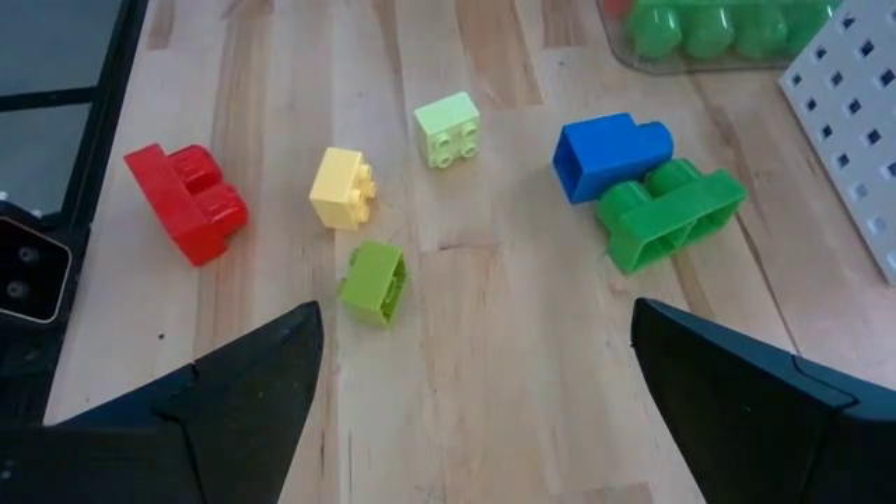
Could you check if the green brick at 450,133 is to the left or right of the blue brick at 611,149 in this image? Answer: Left.
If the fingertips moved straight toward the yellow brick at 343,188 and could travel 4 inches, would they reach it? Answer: No.
